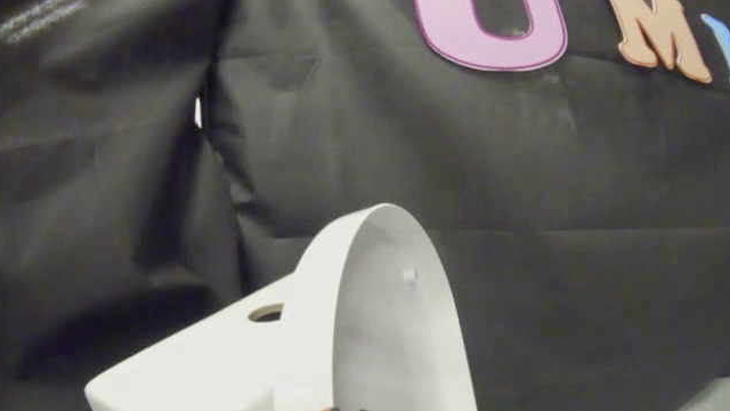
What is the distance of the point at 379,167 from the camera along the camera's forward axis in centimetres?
61.9

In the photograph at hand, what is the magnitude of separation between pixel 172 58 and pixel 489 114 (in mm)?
503

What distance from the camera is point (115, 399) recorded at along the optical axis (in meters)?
0.147

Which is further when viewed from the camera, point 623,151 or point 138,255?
point 623,151

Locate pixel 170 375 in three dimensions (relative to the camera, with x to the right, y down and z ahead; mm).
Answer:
(-118, 111, 179)

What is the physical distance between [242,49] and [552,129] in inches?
22.17

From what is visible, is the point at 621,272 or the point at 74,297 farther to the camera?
the point at 621,272

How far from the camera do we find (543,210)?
59.0 cm

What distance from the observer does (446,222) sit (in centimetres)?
61.2

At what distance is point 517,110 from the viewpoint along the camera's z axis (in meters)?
0.585

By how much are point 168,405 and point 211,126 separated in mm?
555

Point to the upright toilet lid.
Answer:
(395, 335)

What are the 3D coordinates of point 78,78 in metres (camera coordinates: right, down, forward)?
(-0.323, -0.191, 0.313)

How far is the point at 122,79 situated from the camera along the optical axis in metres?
0.375

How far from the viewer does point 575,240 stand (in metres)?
0.585

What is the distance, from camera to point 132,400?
0.148 m

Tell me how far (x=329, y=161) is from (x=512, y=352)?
20.42 inches
